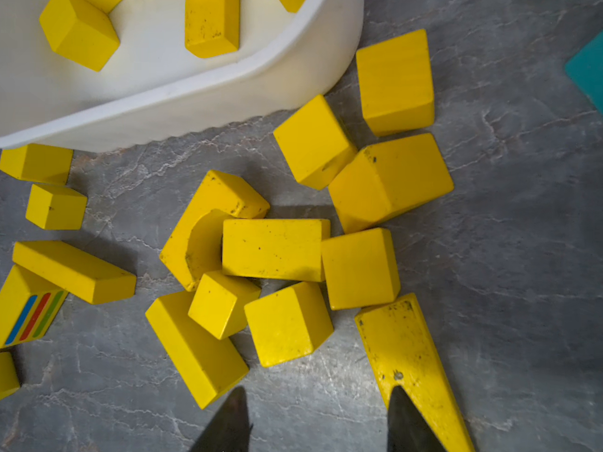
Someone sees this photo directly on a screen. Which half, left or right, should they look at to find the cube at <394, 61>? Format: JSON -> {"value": "right"}
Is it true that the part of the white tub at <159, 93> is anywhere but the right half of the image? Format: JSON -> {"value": "yes"}
